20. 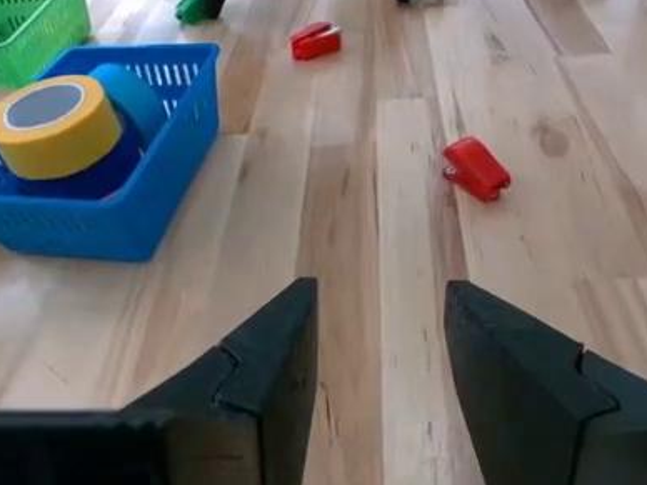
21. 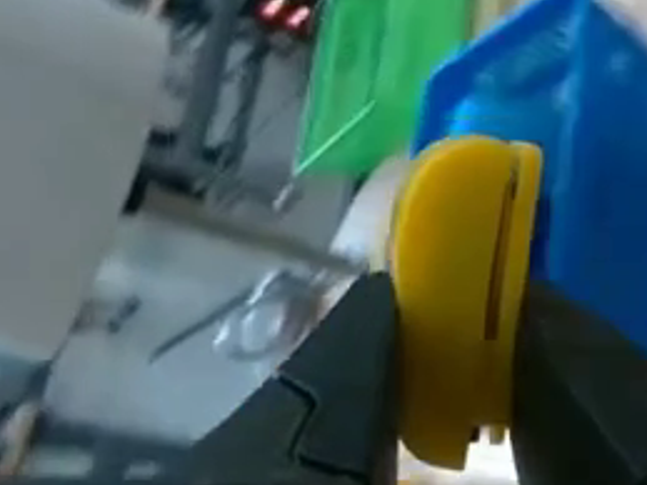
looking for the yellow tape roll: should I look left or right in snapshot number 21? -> right
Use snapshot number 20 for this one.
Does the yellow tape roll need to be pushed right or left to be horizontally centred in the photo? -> right
